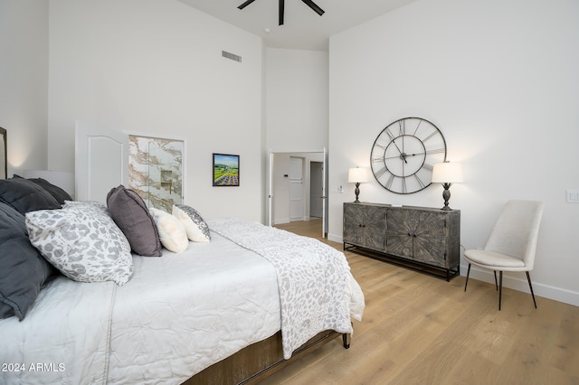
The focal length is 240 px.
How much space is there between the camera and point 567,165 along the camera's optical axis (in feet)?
8.21

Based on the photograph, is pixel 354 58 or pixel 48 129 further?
pixel 354 58

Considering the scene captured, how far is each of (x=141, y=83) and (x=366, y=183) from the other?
159 inches

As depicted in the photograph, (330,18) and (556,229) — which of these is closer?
(556,229)

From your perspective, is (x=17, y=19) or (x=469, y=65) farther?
(x=469, y=65)

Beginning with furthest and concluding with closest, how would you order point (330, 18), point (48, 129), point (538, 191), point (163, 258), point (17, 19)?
point (330, 18) → point (48, 129) → point (538, 191) → point (17, 19) → point (163, 258)

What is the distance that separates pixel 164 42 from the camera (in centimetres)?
395

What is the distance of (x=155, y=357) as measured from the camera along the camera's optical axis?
39.4 inches

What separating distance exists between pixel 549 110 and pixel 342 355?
10.8 feet

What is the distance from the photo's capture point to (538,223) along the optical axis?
2398 millimetres

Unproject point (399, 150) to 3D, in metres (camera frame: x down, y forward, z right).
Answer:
(-0.67, 3.83, 1.75)

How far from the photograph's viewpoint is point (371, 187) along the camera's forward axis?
4238 millimetres

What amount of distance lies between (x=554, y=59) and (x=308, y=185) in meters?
5.72

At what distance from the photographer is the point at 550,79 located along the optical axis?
2592 millimetres

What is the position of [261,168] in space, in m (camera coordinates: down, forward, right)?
(-0.53, 5.28, -0.62)

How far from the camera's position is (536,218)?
2432mm

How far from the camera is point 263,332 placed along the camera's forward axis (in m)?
1.32

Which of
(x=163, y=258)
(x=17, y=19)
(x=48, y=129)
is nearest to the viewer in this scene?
(x=163, y=258)

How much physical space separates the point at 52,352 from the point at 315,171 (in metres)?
8.15

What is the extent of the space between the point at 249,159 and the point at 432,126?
3.33 meters

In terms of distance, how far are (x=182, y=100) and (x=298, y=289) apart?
3.96 metres

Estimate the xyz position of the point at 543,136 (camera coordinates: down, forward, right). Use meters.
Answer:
(-0.61, 2.63, 2.77)

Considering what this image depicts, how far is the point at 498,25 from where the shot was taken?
2.91m
